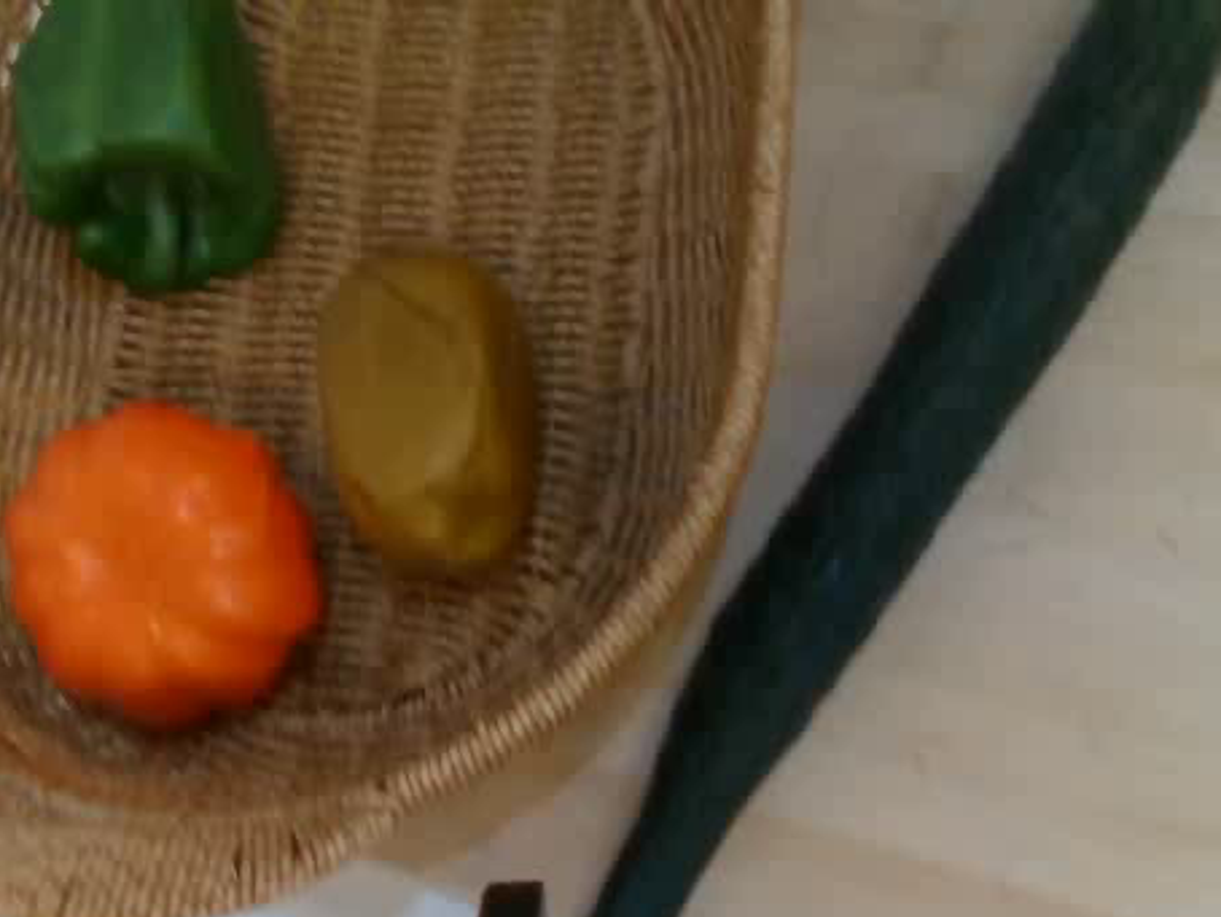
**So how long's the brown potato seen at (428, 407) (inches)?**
3.3 in.

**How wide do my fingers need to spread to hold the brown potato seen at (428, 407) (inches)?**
2.2 in.

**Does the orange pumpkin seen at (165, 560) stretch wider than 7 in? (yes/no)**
No.

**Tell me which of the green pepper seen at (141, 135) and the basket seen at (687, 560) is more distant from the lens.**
The green pepper.

